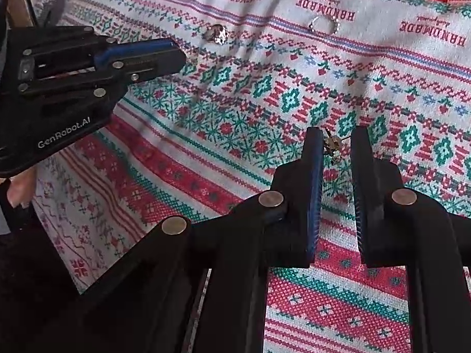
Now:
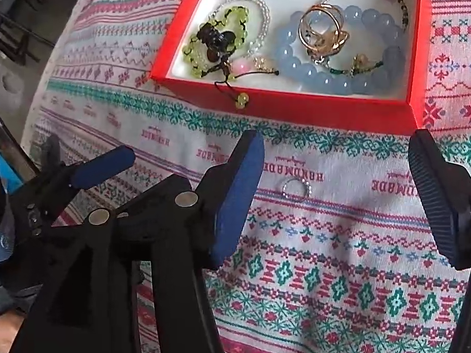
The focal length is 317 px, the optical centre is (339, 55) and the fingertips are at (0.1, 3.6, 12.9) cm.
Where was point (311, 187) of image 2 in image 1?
[339, 25]
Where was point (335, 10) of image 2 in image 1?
out of view
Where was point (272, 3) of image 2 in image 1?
out of view
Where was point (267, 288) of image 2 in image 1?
[268, 111]
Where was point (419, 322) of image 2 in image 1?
[433, 164]
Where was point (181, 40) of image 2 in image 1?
out of view
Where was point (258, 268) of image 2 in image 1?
[265, 88]
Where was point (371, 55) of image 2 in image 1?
out of view
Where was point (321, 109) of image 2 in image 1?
out of view
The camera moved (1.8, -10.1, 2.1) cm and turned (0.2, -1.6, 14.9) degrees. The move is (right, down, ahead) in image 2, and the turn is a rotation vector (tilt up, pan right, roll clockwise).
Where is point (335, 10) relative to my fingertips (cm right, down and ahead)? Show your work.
In image 1: out of view, so can't triangulate
Depth by eye ≈ 18.3 cm
Right of the camera = (x - centre x) · depth / focal length = (335 - 339) · 18.3 / 317 = -0.2 cm
Down from the camera = (y - centre y) · depth / focal length = (10 - 55) · 18.3 / 317 = -2.6 cm
From the fingertips = (right, down, depth) - fingertips = (-0.2, -2.6, 18.3) - (0.1, 3.6, 12.9) = (-0.3, -6.2, 5.4) cm
Would the fingertips close on that exact spot? no
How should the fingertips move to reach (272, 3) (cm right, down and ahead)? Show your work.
In image 1: out of view, so can't triangulate
Depth by eye ≈ 21.8 cm
Right of the camera ≈ -4.7 cm
Down from the camera ≈ -3.7 cm
From the fingertips = (right, down, depth) - fingertips = (-4.7, -3.7, 21.8) - (0.1, 3.6, 12.9) = (-4.8, -7.3, 8.9) cm
Would the fingertips close on that exact spot? no
